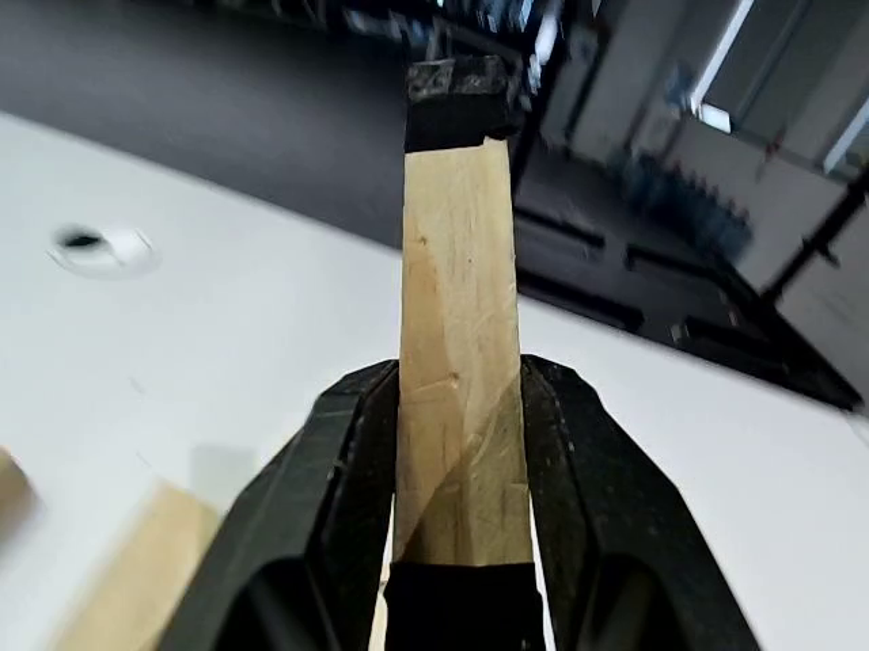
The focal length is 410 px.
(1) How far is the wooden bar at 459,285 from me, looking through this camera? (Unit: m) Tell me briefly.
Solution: From the lens, the wooden bar at 459,285 is about 0.101 metres away.
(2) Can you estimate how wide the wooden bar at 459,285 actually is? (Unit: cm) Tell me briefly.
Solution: The wooden bar at 459,285 is approximately 2.7 centimetres in width.
